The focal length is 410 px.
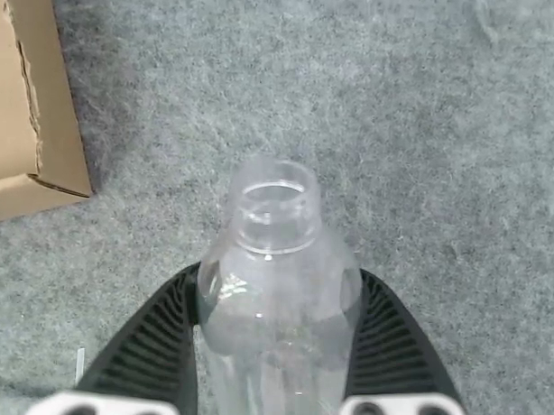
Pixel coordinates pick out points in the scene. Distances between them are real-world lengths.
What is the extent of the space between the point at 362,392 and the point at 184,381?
3.8 cm

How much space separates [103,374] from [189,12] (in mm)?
192

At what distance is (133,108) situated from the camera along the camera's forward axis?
213 millimetres

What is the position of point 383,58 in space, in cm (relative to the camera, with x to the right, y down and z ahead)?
(5.7, -7.9, 21.5)

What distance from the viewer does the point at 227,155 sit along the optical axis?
0.21 m

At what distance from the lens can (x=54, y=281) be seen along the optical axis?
0.20 m

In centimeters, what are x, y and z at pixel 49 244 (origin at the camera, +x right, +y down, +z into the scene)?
(-11.3, 1.9, 20.6)

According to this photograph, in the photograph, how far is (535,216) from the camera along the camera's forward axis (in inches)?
8.15

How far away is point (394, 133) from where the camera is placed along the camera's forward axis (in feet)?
0.69

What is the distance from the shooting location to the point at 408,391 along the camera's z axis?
0.08 metres

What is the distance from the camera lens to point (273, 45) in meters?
0.22

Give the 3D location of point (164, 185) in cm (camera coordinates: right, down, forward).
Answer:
(-5.7, -1.1, 20.9)

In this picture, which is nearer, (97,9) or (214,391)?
(214,391)

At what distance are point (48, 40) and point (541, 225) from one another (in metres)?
0.26

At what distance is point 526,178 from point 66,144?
0.23 meters

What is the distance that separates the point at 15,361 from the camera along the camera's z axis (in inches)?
7.89

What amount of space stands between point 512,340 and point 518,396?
2.8 centimetres

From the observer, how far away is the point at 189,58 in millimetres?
215

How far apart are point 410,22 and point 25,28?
0.18 meters
